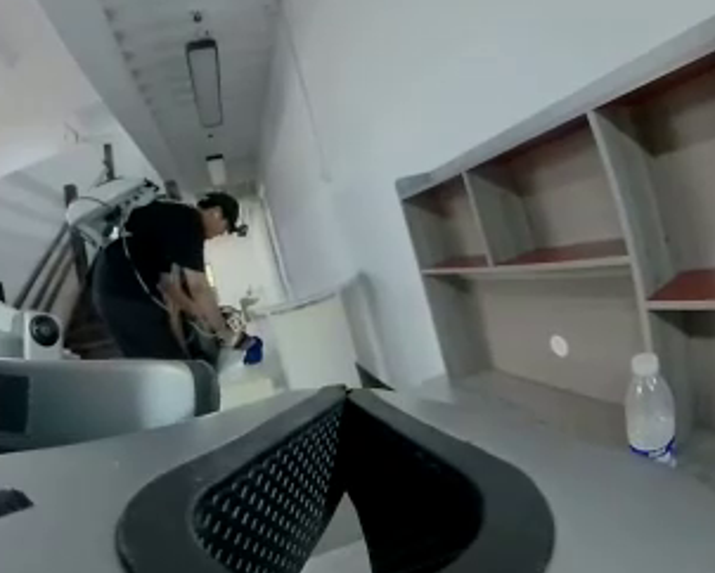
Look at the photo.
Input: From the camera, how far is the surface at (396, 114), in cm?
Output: Roughly 106 centimetres.
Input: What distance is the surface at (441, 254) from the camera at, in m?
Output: Estimated at 0.98 metres.
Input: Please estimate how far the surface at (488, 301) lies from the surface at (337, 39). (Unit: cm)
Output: Best guess: 122 centimetres.
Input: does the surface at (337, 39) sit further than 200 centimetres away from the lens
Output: nope
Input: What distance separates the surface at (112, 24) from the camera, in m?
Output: Estimated at 1.49 metres.
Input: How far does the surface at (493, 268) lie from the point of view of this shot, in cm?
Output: Roughly 68 centimetres from the viewpoint.
